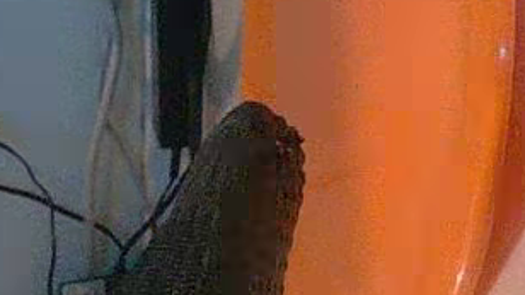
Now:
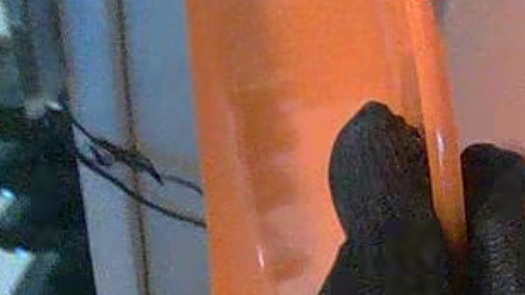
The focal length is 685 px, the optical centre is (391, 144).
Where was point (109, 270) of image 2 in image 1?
out of view
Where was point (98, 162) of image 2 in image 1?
out of view
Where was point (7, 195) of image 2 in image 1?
out of view
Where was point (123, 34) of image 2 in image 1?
out of view
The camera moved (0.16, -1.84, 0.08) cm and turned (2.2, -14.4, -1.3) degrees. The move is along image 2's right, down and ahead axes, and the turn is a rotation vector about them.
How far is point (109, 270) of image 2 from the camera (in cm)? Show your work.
Same point in image 1: out of view, so can't triangulate
Estimated depth ≈ 63.2 cm
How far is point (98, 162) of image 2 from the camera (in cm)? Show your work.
Same point in image 1: out of view, so can't triangulate
Estimated depth ≈ 56.2 cm
